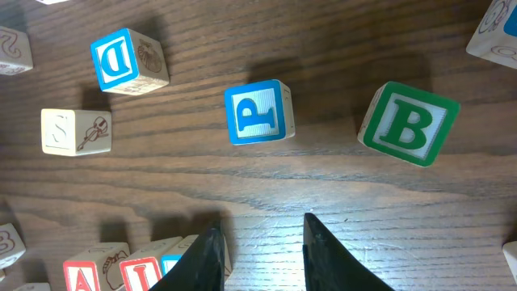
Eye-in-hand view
> In this photo, which way should my eyes move to go from the block at (409, 117) to the blue-framed wooden cube at (128, 56), right or left?
a: left
b: right
a
> Were the wrist camera rolled upside down about its lens axis, would the blue-framed wooden cube at (128, 56) show up to the right or left of the block at (409, 117)?
a: left
b: right
b
> Reading the image line by line, starting at the top like a page of text, which of the block at (409, 117) or the blue-framed wooden cube at (128, 56) comes later?
a: the block
b: the blue-framed wooden cube
a
